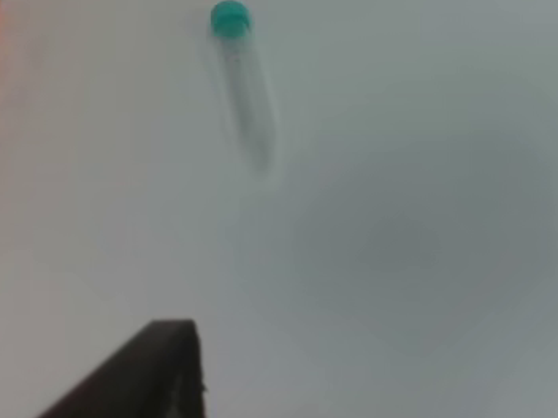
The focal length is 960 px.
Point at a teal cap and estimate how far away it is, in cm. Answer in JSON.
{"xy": [232, 19], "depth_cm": 53.8}
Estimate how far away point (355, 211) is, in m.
0.459
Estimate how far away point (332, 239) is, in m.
0.449
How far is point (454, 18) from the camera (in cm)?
54.5
